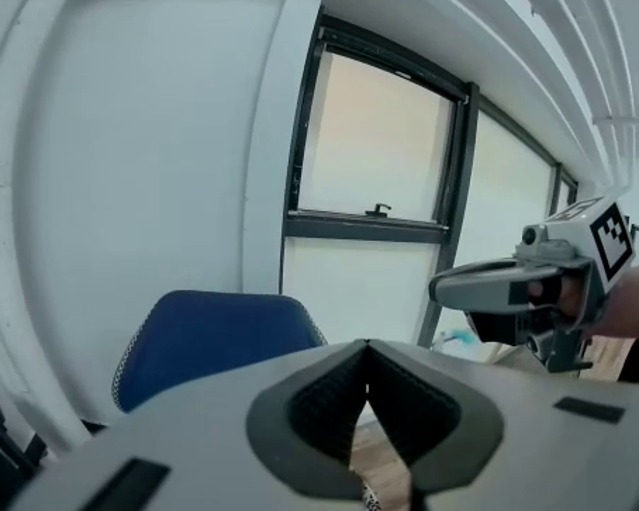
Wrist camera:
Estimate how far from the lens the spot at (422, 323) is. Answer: Estimated at 48.0 in.
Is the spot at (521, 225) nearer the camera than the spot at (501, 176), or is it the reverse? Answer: The spot at (501, 176) is in front.
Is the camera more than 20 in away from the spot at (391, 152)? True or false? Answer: True
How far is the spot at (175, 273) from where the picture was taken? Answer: 20.0 in.
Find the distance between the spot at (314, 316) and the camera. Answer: About 40.3 in.
